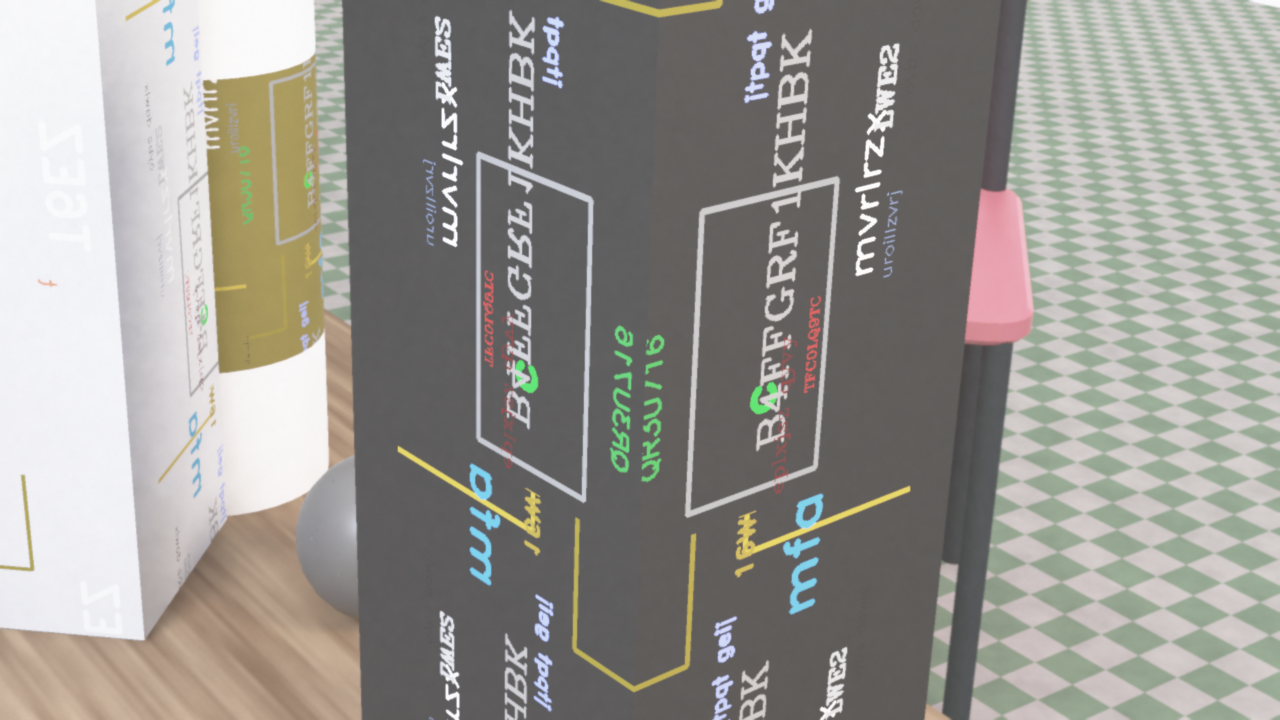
Of pixel (690, 686) and pixel (1259, 580), the camera is farther from pixel (1259, 580).
The actual distance between pixel (525, 190) and pixel (1259, 580) is close to 213 cm.
From the viewpoint of this photo, pixel (579, 404) is 26 cm away.
Between pixel (946, 539) and pixel (525, 190), the nearer to the camera turns out to be pixel (525, 190).
Pixel (39, 488) sits 42 cm from the camera.
Pixel (803, 249) lies at roughly 26 cm from the camera.
The actual distance between pixel (690, 686) and pixel (579, 404) is close to 5 cm.
